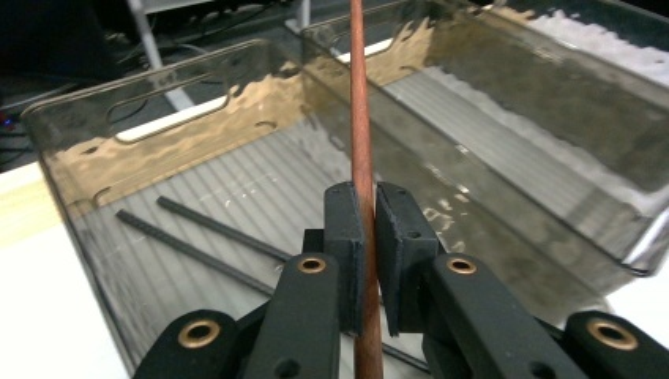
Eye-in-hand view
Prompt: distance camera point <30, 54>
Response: 1122 millimeters

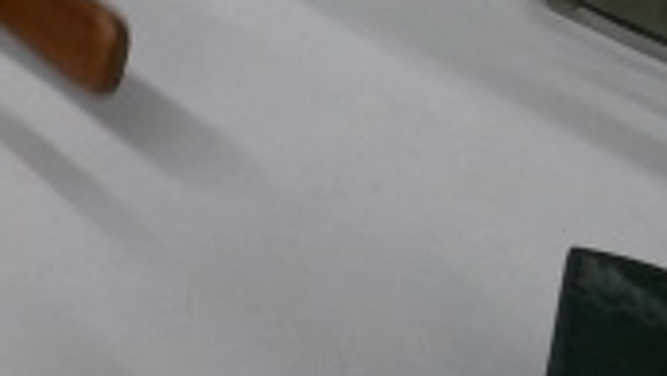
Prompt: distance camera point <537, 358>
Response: 146 millimeters

